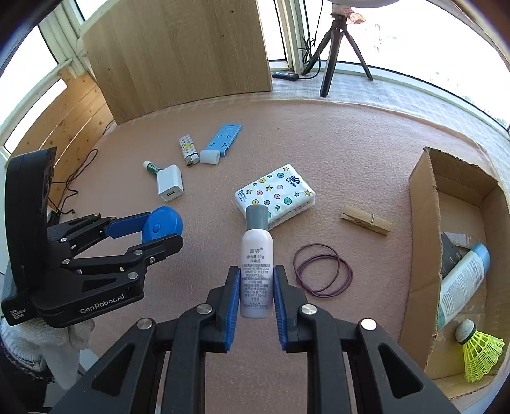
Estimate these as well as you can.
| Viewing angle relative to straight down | 33° |
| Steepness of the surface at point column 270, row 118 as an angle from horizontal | 0° |
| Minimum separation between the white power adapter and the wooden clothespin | 20.9 centimeters |
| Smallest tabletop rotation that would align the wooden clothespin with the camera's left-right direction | 28° |
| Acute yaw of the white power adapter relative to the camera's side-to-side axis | 50° |
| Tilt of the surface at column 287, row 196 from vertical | 88° |
